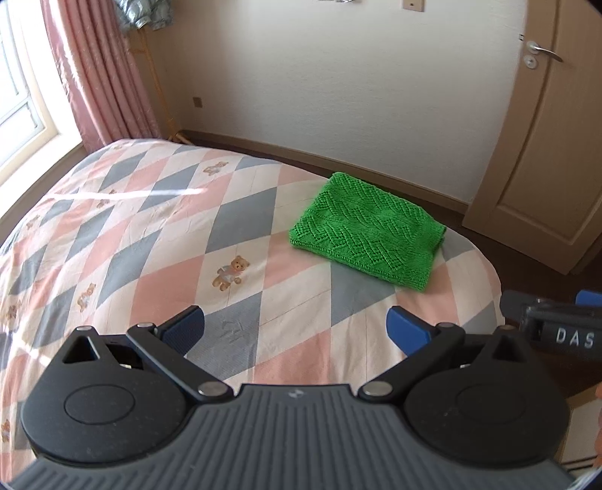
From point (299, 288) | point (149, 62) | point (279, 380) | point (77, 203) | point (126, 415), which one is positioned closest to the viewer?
point (126, 415)

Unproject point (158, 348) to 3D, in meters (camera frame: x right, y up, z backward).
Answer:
(-0.046, -0.035, -0.080)

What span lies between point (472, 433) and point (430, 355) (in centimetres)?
3.7

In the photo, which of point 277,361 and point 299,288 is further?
point 299,288

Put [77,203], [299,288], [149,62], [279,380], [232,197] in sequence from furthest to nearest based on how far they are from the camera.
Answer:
[149,62] → [77,203] → [232,197] → [299,288] → [279,380]

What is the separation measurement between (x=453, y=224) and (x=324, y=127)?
35.56 inches

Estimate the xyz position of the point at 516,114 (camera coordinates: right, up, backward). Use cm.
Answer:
(89.7, 51.7, -80.1)

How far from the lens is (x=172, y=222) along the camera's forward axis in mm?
599

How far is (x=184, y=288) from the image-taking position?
19.40 inches

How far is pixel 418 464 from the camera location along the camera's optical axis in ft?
0.118

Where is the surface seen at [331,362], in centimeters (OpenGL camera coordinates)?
(5.4, -19.3, -41.7)

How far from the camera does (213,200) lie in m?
0.644

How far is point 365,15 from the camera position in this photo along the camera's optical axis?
3.048 feet

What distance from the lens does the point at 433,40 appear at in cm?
87.1

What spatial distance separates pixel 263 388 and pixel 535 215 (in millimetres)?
1567

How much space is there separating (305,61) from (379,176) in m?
0.766

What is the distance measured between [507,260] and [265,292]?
1357 mm

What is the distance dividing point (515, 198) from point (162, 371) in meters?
1.508

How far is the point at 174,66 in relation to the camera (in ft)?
5.238

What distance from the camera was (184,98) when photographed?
1.822 metres

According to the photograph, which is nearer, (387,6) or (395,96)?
(387,6)

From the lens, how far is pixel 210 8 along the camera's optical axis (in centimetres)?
115.3
